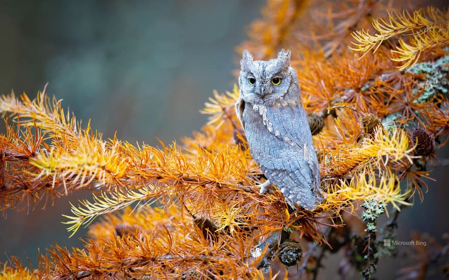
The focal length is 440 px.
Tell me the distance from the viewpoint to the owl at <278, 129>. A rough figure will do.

0.52 m.

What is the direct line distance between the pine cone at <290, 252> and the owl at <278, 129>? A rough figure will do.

0.15 m.

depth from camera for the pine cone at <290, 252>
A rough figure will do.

0.44 m.

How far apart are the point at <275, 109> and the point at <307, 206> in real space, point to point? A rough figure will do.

0.14 m.

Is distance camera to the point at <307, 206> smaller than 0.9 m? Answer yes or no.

Yes.

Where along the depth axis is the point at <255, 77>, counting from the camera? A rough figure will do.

0.54 m.

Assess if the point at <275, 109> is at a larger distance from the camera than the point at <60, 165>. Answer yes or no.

Yes.

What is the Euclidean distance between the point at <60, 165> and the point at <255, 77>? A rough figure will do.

0.26 m.

